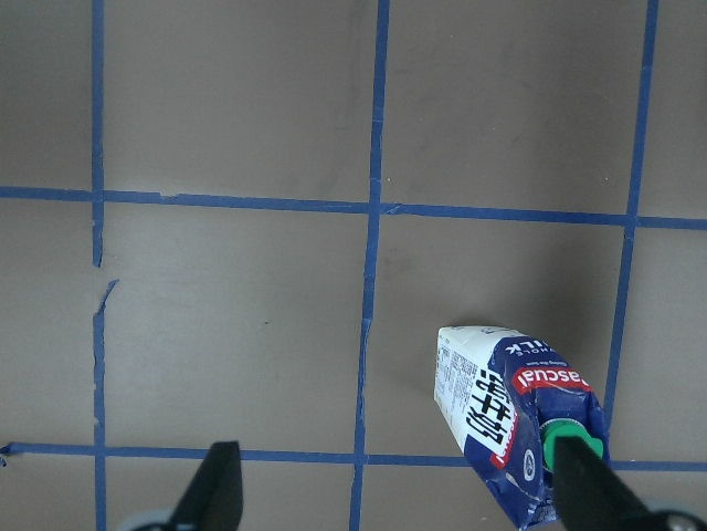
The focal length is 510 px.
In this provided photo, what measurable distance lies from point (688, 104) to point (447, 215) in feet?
0.783

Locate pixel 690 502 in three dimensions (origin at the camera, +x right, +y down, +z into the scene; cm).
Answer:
(33.6, 23.7, 51.0)

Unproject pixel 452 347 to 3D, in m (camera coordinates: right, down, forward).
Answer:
(0.082, 0.070, 0.437)

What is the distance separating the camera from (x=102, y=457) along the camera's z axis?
0.483 m

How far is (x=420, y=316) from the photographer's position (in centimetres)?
47.7

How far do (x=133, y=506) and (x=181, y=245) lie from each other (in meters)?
0.257

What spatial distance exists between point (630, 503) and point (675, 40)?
0.481m

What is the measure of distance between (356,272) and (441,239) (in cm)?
8.3

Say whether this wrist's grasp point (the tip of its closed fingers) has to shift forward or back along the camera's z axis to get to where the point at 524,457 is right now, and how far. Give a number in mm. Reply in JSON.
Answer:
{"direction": "forward", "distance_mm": 149}

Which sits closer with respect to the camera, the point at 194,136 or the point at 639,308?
the point at 194,136

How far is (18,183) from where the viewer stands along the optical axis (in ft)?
1.476

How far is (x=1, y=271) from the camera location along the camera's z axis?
459 millimetres

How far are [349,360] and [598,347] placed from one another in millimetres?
236

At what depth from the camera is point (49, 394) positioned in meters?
0.474

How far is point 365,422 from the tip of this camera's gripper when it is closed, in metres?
0.340

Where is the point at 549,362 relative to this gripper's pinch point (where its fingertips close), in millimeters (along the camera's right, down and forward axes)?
(113, 5, 171)

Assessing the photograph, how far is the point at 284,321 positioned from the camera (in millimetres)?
473

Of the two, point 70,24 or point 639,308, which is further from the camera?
point 639,308

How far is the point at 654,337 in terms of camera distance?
487 mm

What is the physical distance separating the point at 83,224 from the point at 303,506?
0.332m

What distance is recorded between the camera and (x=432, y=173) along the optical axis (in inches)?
18.14

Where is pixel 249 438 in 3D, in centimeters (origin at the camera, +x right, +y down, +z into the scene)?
(-10.1, 16.3, 48.6)

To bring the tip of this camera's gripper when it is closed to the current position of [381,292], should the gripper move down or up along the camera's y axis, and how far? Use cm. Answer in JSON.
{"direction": "up", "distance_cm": 3.3}

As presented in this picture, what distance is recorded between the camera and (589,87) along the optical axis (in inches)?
17.96
